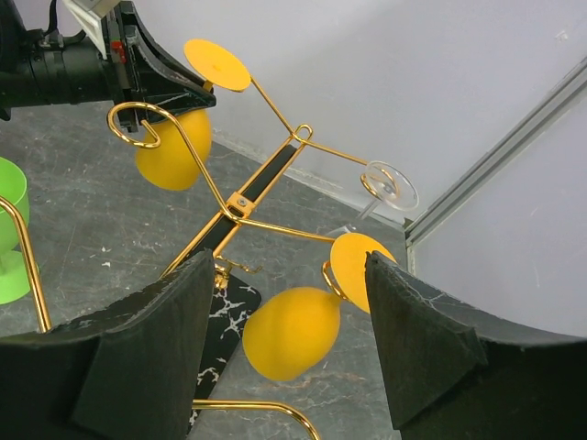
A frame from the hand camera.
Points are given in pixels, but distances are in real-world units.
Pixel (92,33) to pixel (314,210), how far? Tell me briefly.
Roughly 519 mm.
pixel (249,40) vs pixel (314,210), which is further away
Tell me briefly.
The farther one is pixel (314,210).
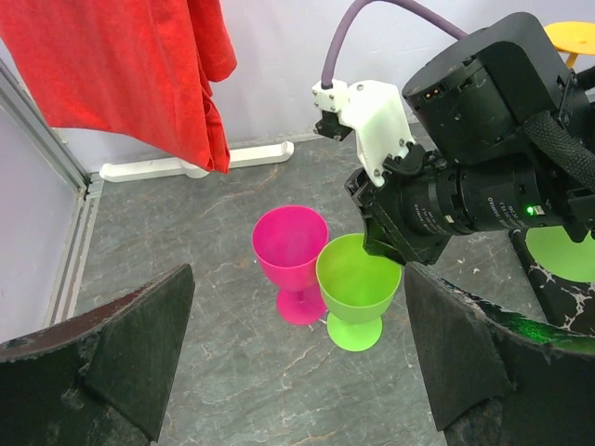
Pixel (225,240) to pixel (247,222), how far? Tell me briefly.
Roughly 49 mm.
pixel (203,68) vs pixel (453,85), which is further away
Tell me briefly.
The farther one is pixel (203,68).
